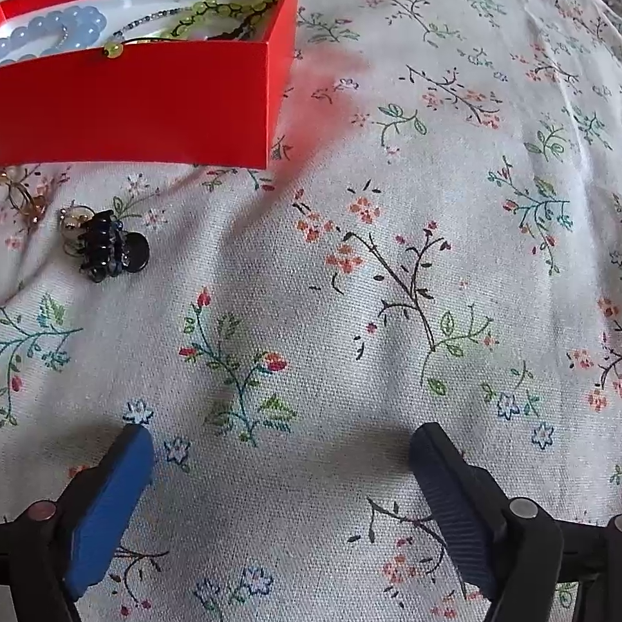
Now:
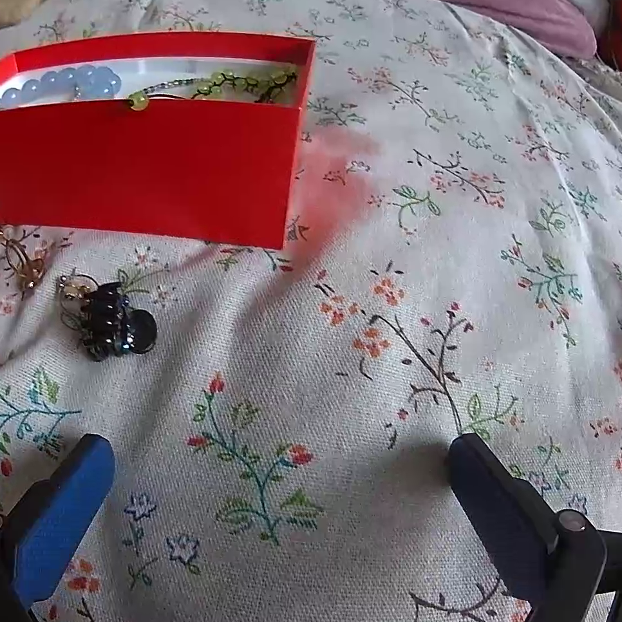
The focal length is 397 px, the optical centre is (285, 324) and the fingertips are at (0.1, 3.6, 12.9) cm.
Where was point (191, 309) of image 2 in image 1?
[179, 230]
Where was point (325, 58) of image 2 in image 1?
out of view
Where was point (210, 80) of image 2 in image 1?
[192, 10]
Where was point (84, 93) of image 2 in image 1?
[70, 33]
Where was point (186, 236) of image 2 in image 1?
[175, 161]
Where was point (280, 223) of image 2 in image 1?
[262, 145]
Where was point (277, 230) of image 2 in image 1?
[259, 152]
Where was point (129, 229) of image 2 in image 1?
[122, 159]
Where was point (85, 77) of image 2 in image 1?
[71, 18]
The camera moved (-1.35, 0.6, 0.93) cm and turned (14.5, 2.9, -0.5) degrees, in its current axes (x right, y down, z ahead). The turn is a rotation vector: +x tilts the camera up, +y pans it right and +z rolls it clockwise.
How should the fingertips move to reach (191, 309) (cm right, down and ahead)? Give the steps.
Match in image 1: (179, 230)
Lens distortion: too large to triangulate
Estimated depth ≈ 12.8 cm
Right of the camera = (x − centre x) × depth ÷ focal length = (191 − 285) × 12.8 ÷ 397 = -3.0 cm
Down from the camera = (y − centre y) × depth ÷ focal length = (309 − 324) × 12.8 ÷ 397 = -0.5 cm
From the fingertips = (right, down, depth) − fingertips = (-3.0, -0.5, 12.8) − (0.1, 3.6, 12.9) = (-3.1, -4.1, -0.1) cm
Is that point where the fingertips would close? no
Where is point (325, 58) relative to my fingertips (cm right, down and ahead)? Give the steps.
Match in image 1: out of view, so can't triangulate
Estimated depth ≈ 25.0 cm
Right of the camera ≈ 3.0 cm
Down from the camera ≈ -20.2 cm
From the fingertips = (right, down, depth) − fingertips = (3.0, -20.2, 25.0) − (0.1, 3.6, 12.9) = (2.9, -23.8, 12.1) cm
Is that point where the fingertips would close? no
